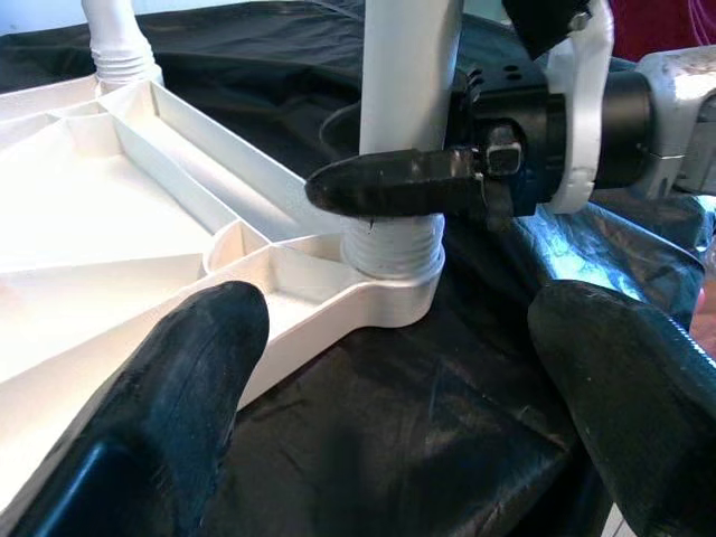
**Question:** Find the depth of the spot at x=279, y=213. Use centimeters. Return JSON.
**Answer:** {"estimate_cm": 29}

**Question:** Compute the norm of the vector from the spot at x=632, y=134 to the spot at x=387, y=496. Use centimeters. Return JSON.
**Answer:** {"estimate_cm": 17}

**Question:** distance camera the spot at x=239, y=470
Use centimeters. Return JSON.
**Answer:** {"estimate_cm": 19}

**Question:** How far from the camera would you say the spot at x=180, y=224 is (centimeters)? Return JSON.
**Answer:** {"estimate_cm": 28}

**Question:** camera to the spot at x=632, y=134 longer than camera to the spot at x=130, y=99? Return JSON.
**Answer:** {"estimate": false}

**Question:** Give the 3D distance separating the spot at x=239, y=470 and the spot at x=180, y=224. Use centimeters. Return JSON.
**Answer:** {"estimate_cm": 16}

**Question:** between the spot at x=387, y=496 and the spot at x=22, y=110 which is further from camera
Return JSON.
**Answer:** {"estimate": "spot at x=22, y=110"}

**Question:** Could you work out the distance between the spot at x=22, y=110 and the spot at x=279, y=213 (centimeters)? Return JSON.
**Answer:** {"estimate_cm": 23}

